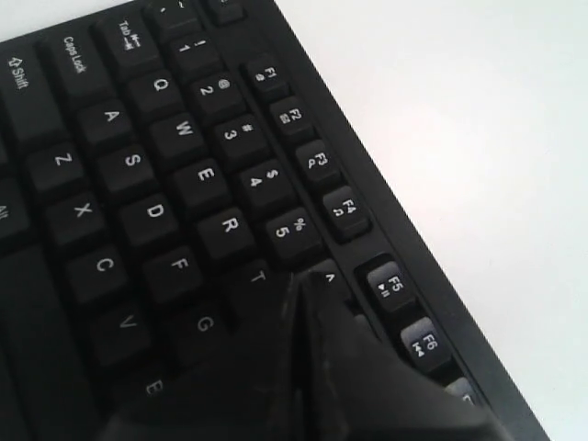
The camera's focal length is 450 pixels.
distance left right from fingers to the keyboard at column 185, row 164? Report lengths in cm. Count left as positive.
Answer:
3.7
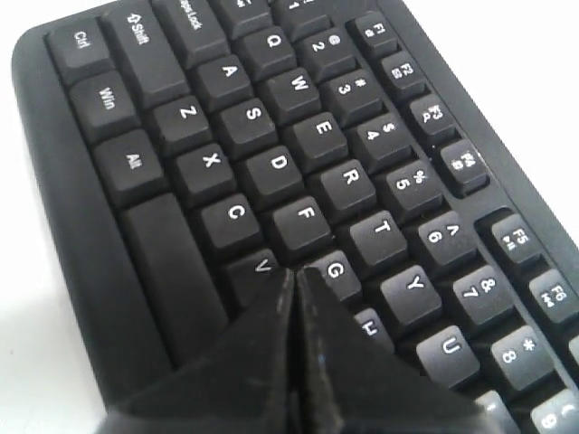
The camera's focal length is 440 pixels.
distance left right from fingers to the keyboard at column 220, row 144? Report lengths in cm. Use signs: + is left.
Answer:
2.3
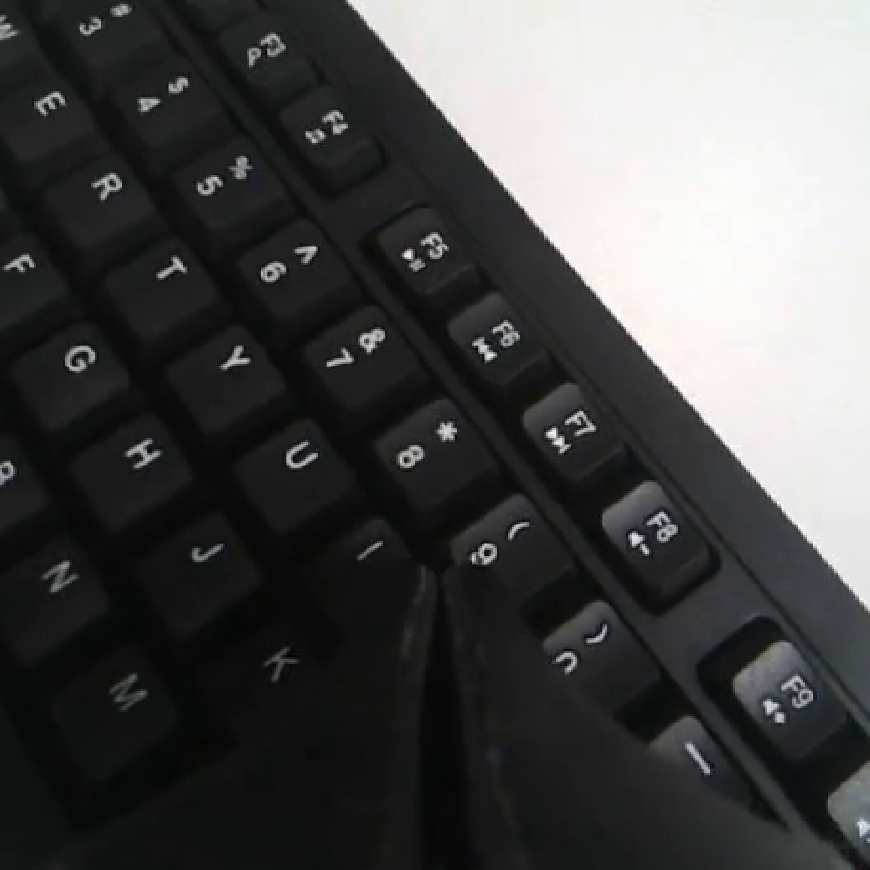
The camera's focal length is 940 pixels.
distance left right from fingers to the keyboard at column 174, row 347? Report lengths in cm. Use signs: + is left.
Answer:
4.0
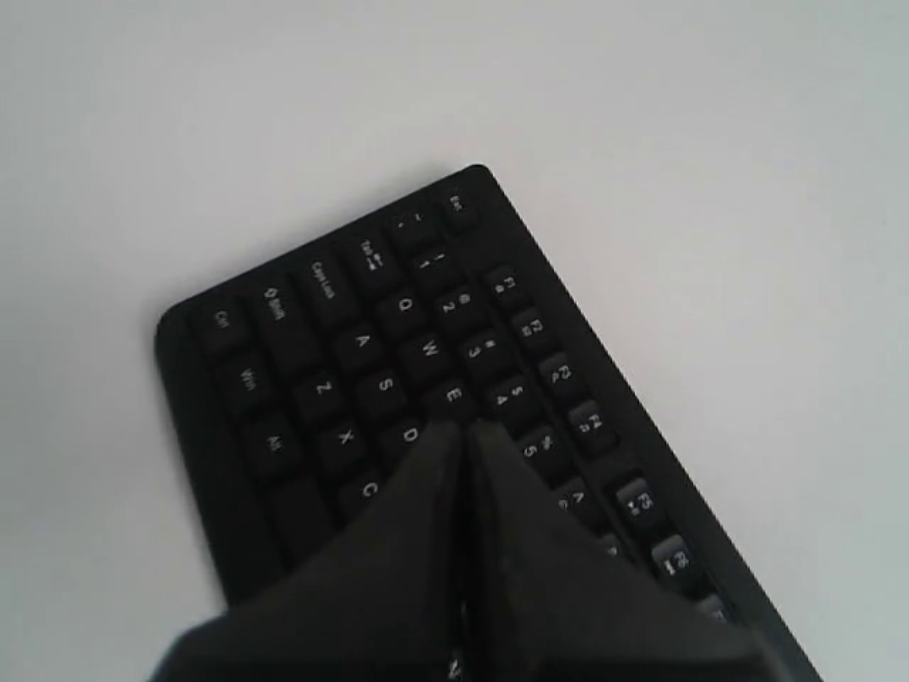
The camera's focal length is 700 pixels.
distance left right from fingers to the keyboard at column 307, row 368? Report lengths in cm. Positive means left.
Answer:
5.0
